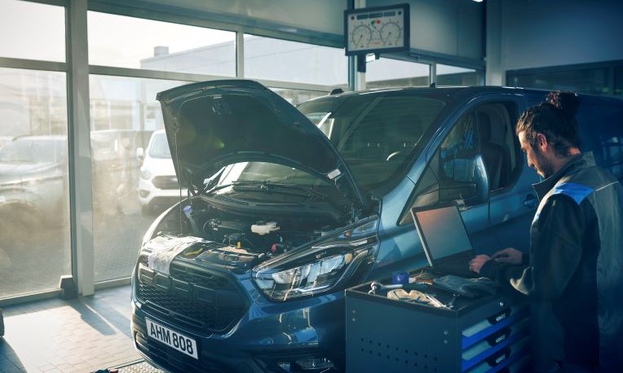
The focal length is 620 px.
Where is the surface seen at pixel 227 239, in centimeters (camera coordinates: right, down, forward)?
(-48, 30, 353)

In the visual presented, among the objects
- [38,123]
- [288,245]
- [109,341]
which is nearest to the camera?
[288,245]

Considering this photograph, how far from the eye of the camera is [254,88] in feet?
10.2

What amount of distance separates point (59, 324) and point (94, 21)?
3042 mm

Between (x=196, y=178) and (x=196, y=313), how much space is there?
1.03 metres

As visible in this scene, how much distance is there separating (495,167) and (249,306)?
7.05 ft

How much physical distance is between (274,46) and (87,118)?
2.82m

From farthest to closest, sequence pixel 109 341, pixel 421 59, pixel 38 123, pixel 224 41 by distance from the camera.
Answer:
pixel 421 59 → pixel 224 41 → pixel 38 123 → pixel 109 341

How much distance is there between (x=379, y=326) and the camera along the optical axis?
269 centimetres

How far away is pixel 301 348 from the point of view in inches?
114

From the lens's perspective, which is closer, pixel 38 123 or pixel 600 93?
pixel 38 123

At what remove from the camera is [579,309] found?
261 cm

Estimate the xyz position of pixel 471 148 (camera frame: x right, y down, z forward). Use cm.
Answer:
(104, -25, 404)

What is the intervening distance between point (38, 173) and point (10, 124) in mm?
553

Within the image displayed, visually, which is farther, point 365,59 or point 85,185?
point 365,59

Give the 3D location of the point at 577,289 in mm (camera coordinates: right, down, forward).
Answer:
(1112, 431, 2604)

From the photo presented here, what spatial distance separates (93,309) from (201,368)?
10.8 ft

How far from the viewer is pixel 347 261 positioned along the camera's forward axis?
307 cm

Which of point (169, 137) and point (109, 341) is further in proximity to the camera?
point (109, 341)

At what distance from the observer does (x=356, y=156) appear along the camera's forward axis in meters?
4.09

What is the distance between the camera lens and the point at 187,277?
325 cm

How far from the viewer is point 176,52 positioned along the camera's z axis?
279 inches

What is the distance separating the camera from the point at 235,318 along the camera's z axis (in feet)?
9.82
